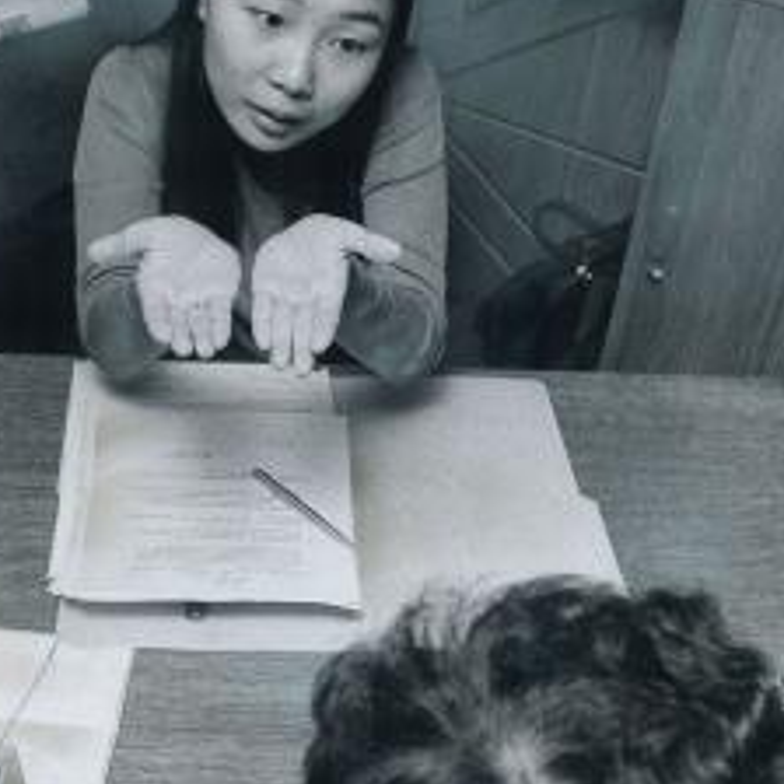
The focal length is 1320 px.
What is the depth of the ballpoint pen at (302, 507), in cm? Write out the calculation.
Edge pixels: (252, 469), (353, 544)
True size across the line of sight ≈ 12.1 cm
Size in the image = √((353 - 252)² + (544 - 469)²) = 126 px
Distance = focal length · true size / size in the image = 1320 · 12.1 / 126 = 126.8 cm
